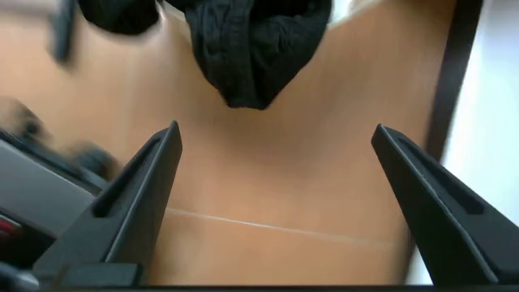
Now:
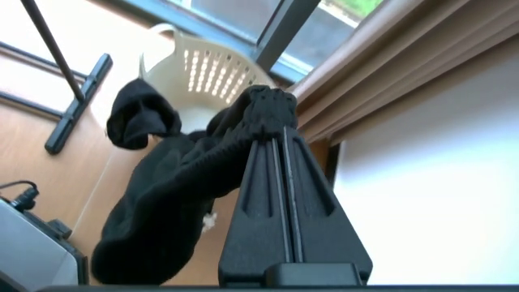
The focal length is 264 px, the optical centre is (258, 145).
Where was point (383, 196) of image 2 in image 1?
out of view
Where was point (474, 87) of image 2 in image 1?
out of view
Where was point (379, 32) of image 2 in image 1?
out of view
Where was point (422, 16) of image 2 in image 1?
out of view
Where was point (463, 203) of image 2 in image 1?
out of view
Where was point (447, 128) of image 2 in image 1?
out of view
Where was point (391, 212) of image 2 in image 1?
out of view
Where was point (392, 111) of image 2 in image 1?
out of view
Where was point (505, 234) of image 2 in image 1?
out of view
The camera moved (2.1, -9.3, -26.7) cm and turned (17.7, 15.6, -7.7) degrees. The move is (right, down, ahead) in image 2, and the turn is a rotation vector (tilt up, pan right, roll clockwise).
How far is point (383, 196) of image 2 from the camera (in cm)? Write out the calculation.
Match in image 1: out of view, so can't triangulate
Estimated depth ≈ 81.0 cm
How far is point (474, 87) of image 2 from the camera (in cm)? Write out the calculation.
Match in image 1: out of view, so can't triangulate
Estimated depth ≈ 64.1 cm
